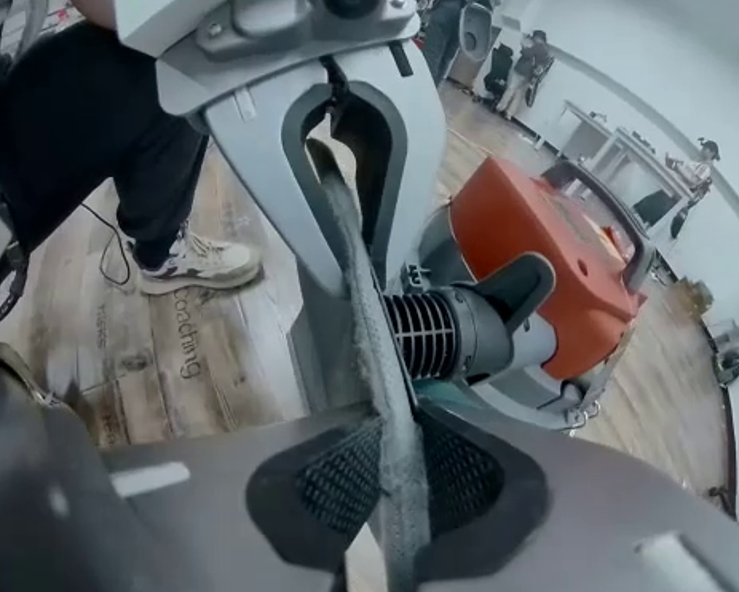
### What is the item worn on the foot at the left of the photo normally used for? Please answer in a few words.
Protecting the foot while walking

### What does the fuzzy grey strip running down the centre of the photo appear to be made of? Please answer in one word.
Fabric

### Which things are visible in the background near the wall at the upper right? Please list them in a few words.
People and white tables

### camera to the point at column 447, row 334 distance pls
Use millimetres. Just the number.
126

